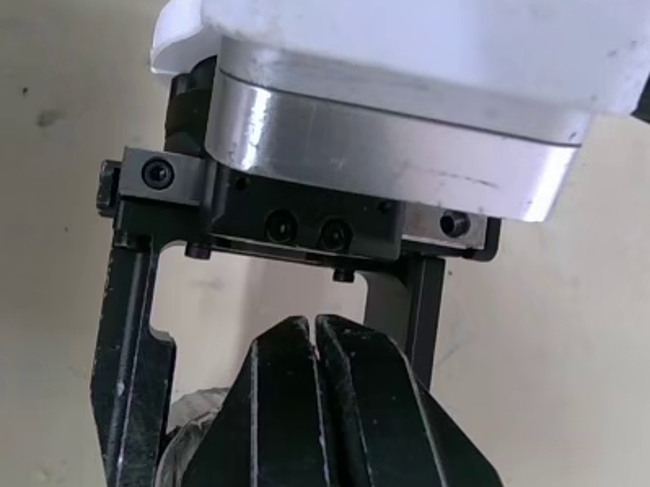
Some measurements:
Query: Camera distance of the surface at <124, 197>? In millimeters, please. Tell me briefly.
Result: Estimated at 108 millimeters.
Query: The surface at <271, 150> and the surface at <240, 230>: which is further from the camera? Tell me briefly.
Result: The surface at <240, 230> is further.
Query: closer one? the surface at <223, 23> / the surface at <101, 197>
Tell me briefly.
Result: It's the surface at <223, 23>.
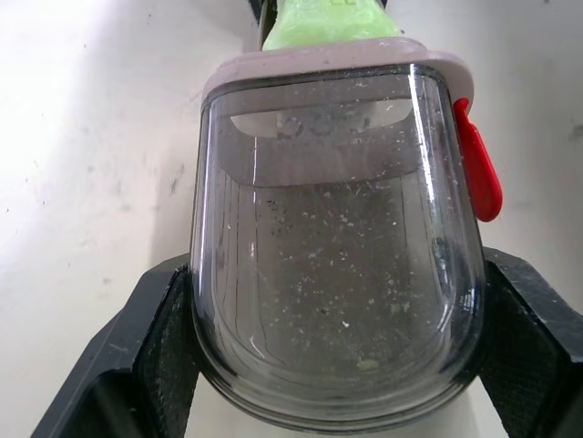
Query: Camera distance of the surface at <530, 233>? In millimeters, please. Tell me briefly.
Result: Estimated at 109 millimeters.
Query: The surface at <271, 247> and the surface at <86, 234>: which is further from the camera? Tell me briefly.
Result: The surface at <86, 234> is further.
Query: closer one? the surface at <324, 151> / the surface at <86, 61>
Tell me briefly.
Result: It's the surface at <324, 151>.
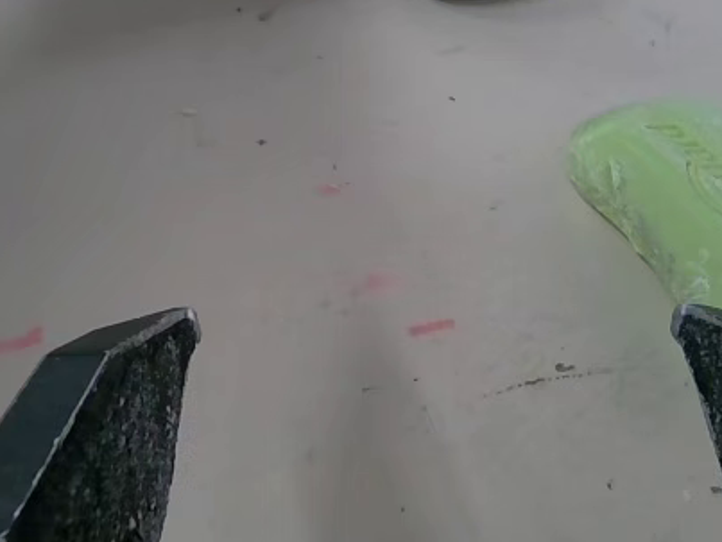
Query: Camera distance of the surface at <604, 203>? In millimeters, please. Tell me briefly.
Result: Estimated at 185 millimeters.
Query: The surface at <470, 344> and the surface at <138, 398>: which is further from the camera? Tell me briefly.
Result: The surface at <470, 344> is further.
Query: closer one? the surface at <622, 20> / the surface at <176, 317>
Tell me briefly.
Result: It's the surface at <176, 317>.
